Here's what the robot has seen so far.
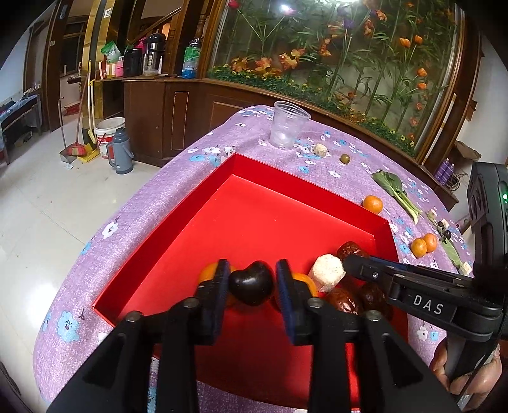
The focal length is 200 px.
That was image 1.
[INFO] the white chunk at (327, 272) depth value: 15 cm
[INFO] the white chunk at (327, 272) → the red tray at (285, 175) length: 13 cm
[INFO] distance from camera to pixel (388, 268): 11 cm
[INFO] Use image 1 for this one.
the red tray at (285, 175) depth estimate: 24 cm
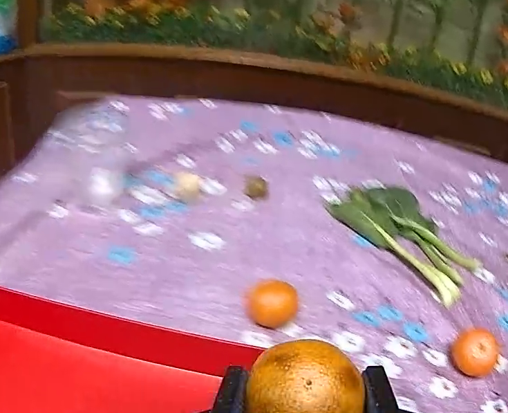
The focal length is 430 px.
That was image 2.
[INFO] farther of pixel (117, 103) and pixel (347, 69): pixel (347, 69)
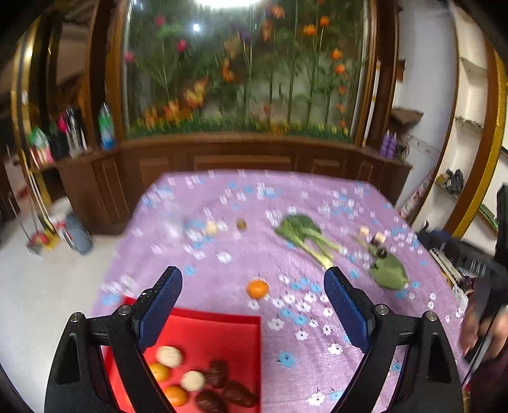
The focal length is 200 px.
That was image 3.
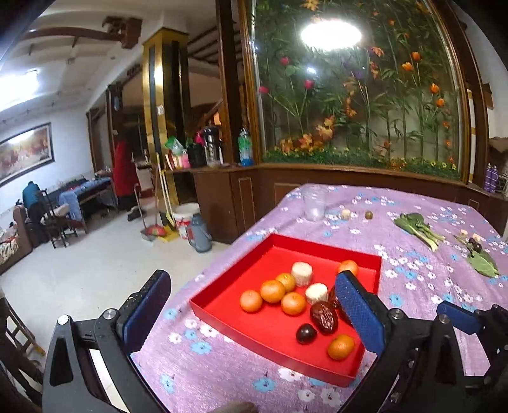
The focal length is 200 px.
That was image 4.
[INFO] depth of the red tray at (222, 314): 26 cm
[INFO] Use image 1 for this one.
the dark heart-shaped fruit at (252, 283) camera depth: 10 cm
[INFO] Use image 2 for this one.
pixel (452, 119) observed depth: 130 cm
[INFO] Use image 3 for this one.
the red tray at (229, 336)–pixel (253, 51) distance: 138 cm
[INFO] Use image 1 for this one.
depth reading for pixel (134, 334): 5 cm
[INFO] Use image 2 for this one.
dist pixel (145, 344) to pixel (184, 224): 16 cm
